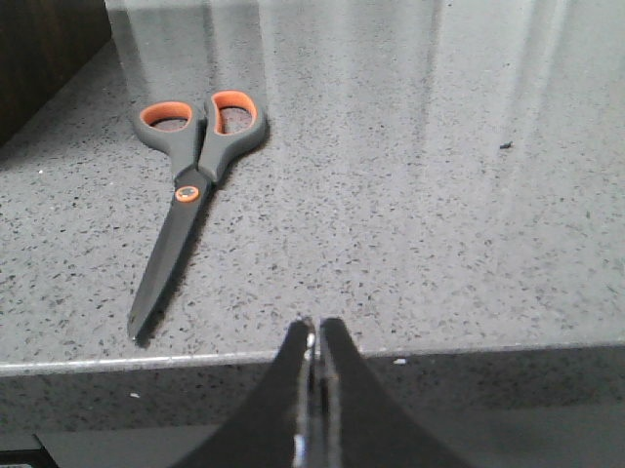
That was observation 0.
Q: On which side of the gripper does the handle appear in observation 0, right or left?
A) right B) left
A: B
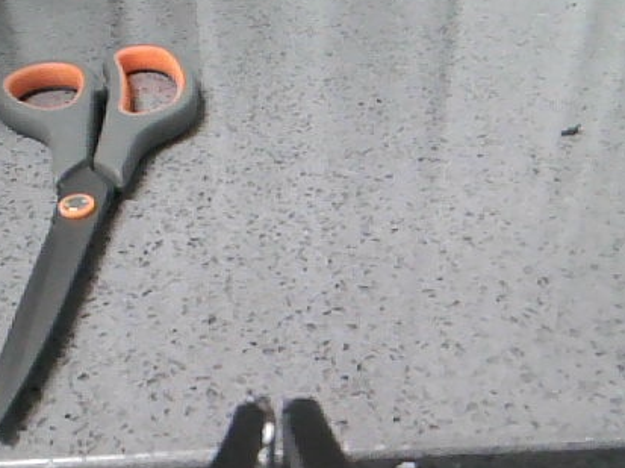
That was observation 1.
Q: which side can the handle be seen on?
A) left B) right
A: A
